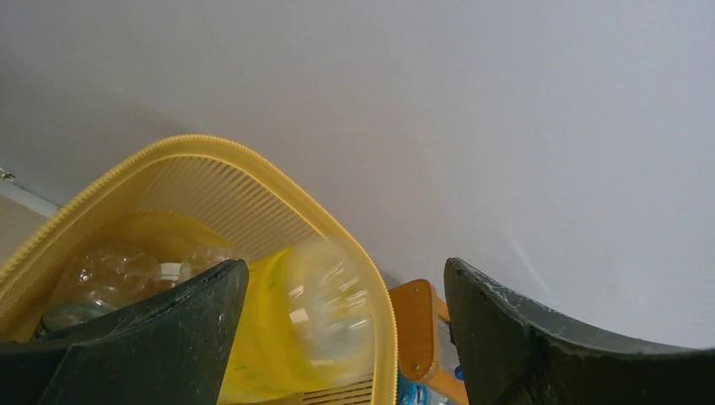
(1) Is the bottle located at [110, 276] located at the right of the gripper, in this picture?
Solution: No
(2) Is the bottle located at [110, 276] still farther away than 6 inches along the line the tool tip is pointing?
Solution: No
